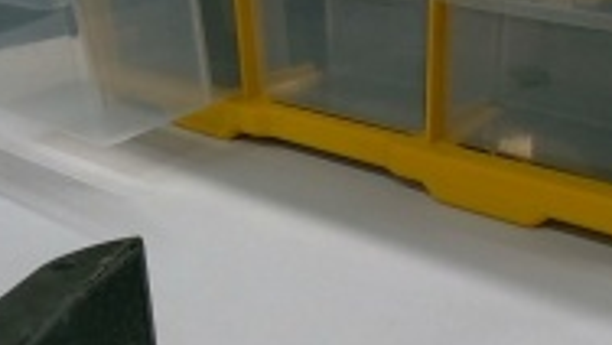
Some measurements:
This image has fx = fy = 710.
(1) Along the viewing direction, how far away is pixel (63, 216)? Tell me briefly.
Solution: Around 13.5 inches.
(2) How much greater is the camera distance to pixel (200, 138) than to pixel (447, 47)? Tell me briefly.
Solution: 4.6 inches.
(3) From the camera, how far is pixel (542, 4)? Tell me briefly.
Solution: Its depth is about 10.4 inches.
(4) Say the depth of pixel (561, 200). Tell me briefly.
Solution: Looks like 11.0 inches.
